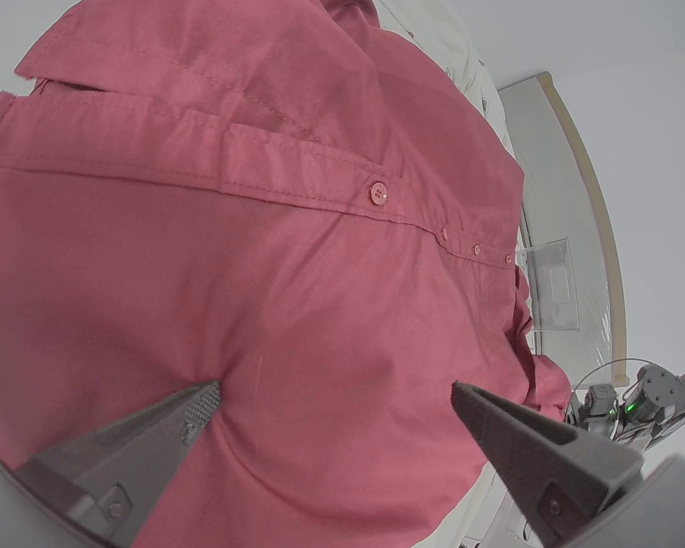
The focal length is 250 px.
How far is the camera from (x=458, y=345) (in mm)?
188

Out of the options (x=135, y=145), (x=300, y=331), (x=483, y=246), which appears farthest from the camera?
(x=483, y=246)

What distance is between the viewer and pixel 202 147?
0.225 ft

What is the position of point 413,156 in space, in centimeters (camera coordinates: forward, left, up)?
(17.2, -5.5, 8.8)

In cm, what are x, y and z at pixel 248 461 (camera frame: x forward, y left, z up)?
(8.5, 3.8, -7.9)

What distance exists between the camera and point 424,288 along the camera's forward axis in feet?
0.511

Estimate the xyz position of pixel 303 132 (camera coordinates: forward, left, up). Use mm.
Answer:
(94, 16, 60)

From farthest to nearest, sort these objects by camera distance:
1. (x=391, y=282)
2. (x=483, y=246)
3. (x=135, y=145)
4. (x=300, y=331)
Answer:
(x=483, y=246) > (x=391, y=282) > (x=300, y=331) > (x=135, y=145)

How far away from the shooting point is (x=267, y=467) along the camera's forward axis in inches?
3.47

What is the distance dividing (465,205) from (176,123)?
0.795ft

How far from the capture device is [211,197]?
2.86 inches

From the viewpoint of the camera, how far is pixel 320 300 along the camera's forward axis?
4.09 inches

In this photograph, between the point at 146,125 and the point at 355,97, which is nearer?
the point at 146,125

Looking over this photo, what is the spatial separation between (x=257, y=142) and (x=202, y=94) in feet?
0.088

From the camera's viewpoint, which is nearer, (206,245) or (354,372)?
(206,245)

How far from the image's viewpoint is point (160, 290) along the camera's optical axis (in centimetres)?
6.3

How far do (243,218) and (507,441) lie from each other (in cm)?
11.1

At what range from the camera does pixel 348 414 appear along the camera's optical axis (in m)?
0.112

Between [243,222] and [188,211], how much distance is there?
0.019 metres

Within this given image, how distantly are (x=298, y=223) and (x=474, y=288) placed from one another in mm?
224

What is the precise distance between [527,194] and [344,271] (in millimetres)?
1228

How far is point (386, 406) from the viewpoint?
0.415ft

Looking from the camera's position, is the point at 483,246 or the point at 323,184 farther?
the point at 483,246
